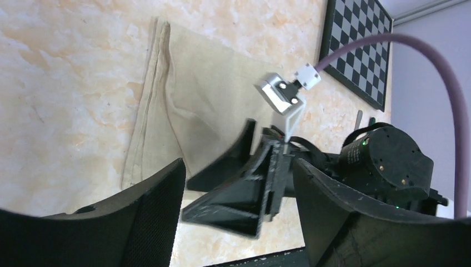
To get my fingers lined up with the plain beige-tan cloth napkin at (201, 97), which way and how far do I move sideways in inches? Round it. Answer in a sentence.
The sideways correction needed to align the end effector with the plain beige-tan cloth napkin is 2 inches left.

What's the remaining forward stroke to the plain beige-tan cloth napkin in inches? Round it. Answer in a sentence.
Measured along the approach axis, the fingertips are short of the plain beige-tan cloth napkin by 8 inches.

